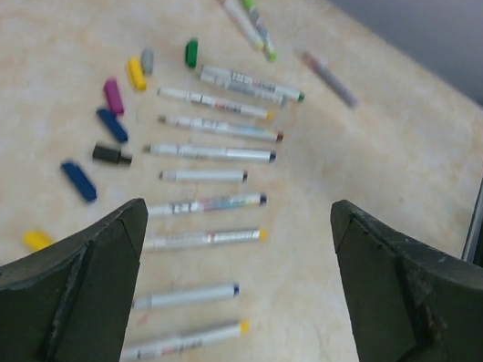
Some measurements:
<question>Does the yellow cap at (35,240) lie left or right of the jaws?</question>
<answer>left</answer>
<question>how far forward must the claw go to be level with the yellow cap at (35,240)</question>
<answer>4.5 centimeters</answer>
